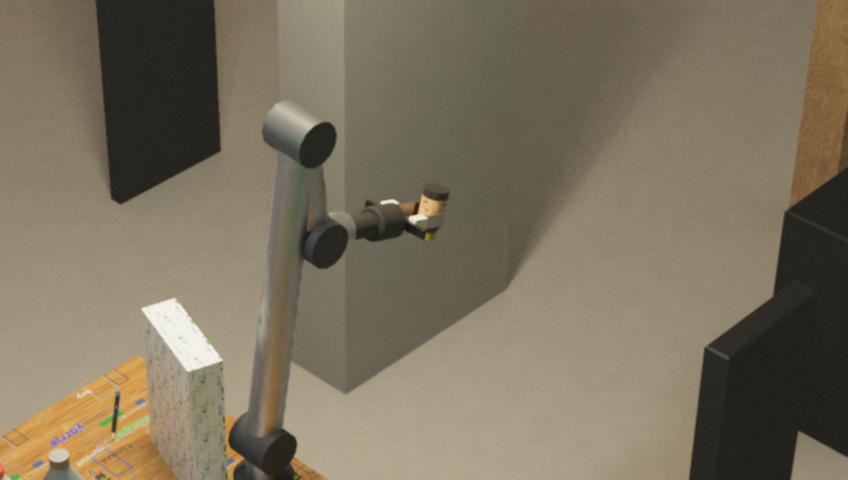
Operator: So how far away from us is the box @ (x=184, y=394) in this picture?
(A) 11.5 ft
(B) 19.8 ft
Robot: A
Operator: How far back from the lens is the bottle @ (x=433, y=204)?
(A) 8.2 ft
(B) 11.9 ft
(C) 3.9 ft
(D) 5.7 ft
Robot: B
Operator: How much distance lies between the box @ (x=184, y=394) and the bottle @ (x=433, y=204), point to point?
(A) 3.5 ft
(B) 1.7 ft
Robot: B
